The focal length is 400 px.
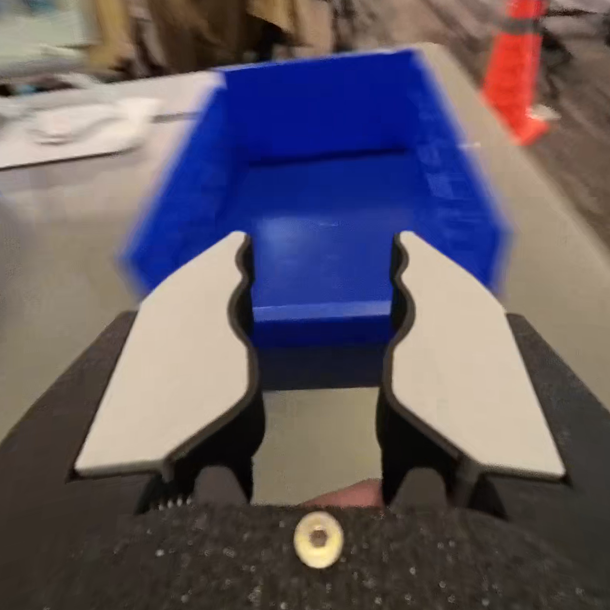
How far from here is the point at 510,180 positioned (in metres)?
0.38

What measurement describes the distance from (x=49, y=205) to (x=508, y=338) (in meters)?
0.53

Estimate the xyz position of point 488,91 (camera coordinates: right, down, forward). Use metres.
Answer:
(0.765, -0.898, 1.532)

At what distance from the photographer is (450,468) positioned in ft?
0.22

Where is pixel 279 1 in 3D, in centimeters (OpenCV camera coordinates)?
(-8.8, -106.7, 128.7)

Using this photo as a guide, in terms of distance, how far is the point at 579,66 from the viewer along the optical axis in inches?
77.73

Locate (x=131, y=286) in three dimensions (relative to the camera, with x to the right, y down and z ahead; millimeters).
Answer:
(-154, -20, 363)

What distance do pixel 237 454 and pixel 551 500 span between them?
0.05 metres

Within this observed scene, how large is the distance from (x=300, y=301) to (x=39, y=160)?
0.45m

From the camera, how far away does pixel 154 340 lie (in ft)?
0.28

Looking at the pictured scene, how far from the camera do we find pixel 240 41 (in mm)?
1524

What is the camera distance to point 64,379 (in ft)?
0.26

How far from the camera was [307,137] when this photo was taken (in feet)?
1.43

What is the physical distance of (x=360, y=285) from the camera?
32.3cm

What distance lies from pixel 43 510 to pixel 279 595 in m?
0.04

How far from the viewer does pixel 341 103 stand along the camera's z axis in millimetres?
407
